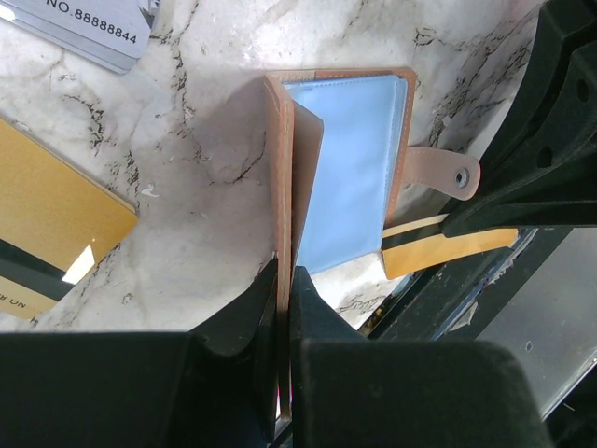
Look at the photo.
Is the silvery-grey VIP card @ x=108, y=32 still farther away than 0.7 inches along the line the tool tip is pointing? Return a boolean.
true
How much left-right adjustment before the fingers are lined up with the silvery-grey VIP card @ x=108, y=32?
2.2 inches to the left
